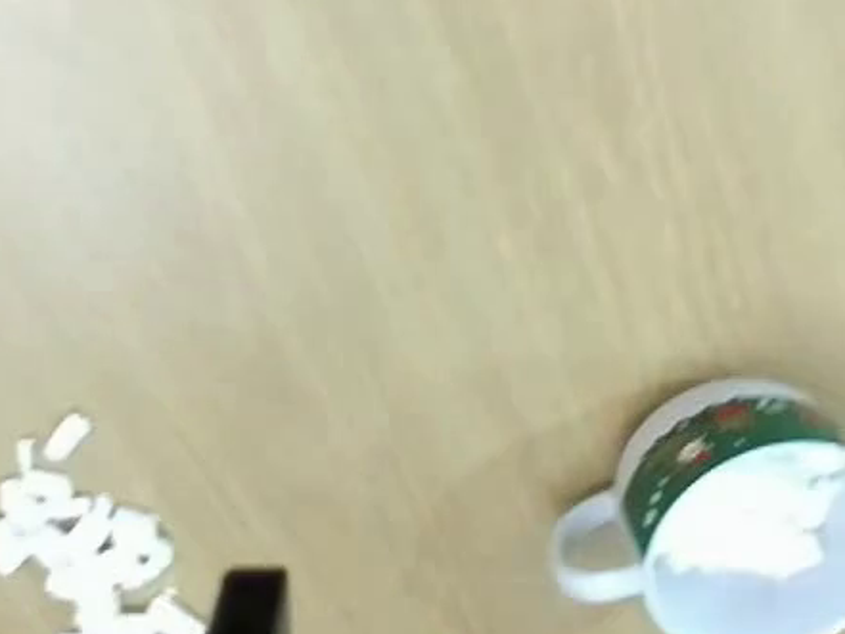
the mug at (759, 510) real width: 13.0 centimetres
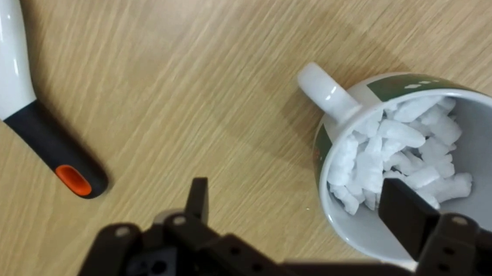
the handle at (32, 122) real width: 3.2 centimetres
